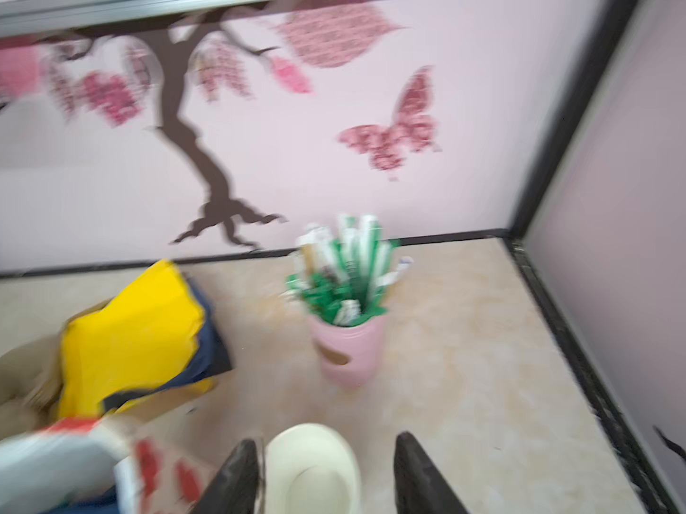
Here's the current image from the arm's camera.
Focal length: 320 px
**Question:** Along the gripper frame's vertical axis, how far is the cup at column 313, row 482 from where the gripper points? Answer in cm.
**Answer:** 25.0 down

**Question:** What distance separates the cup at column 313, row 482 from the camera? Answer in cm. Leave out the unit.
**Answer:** 33.5

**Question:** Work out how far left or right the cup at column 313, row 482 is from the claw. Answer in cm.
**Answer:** 0.8 to the left

